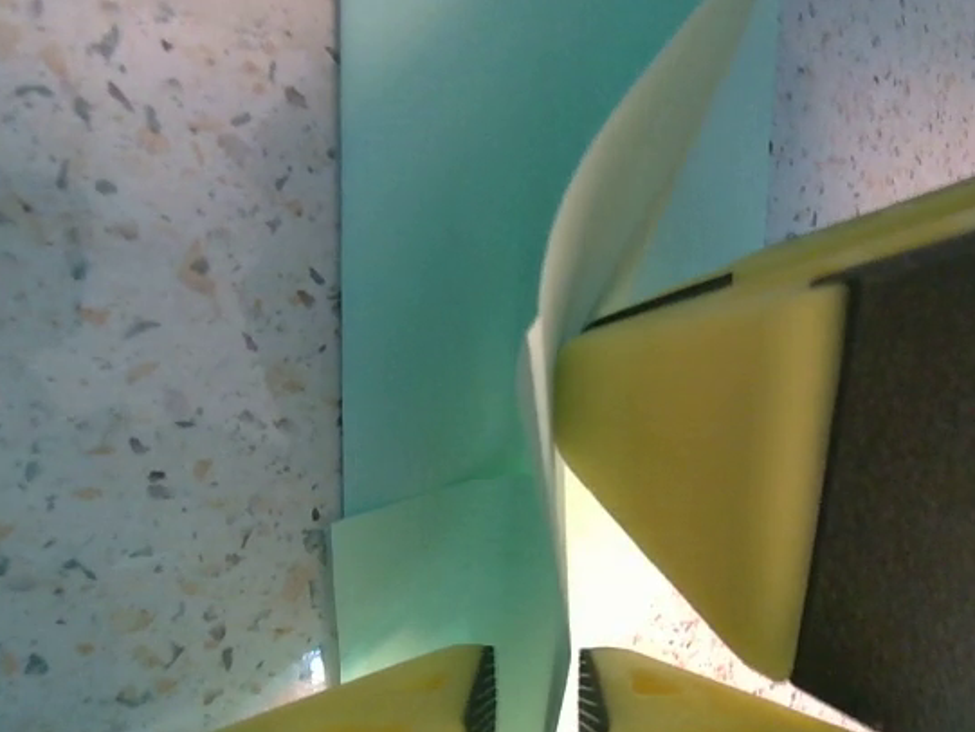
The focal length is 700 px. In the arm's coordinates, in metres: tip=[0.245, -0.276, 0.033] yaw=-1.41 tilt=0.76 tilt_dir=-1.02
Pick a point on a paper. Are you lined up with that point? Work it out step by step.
Paper: at (440, 258)
Going straight down, the gripper lands at: (437, 614)
Gap right in the image ≈ 0.003 m
Gap up in the image ≈ 0.055 m
Image right, in the arm's axes = (cos(yaw), sin(yaw)) = (cos(-1.41), sin(-1.41)) = (0.160, -0.987)
Image up, in the arm's axes = (-sin(yaw), cos(yaw)) = (0.987, 0.160)
Move = gap right × image right + gap up × image up = 0.003 × (0.160, -0.987) + 0.055 × (0.987, 0.160) = (0.055, 0.006) m
Goal = tip + move = (0.245, -0.276) + (0.055, 0.006) = (0.300, -0.270) m
Length of the move = √(0.055² + 0.006²) = 0.055 m
Lined up (within 0.02 m)? 0.055 ≥ 0.02, so no
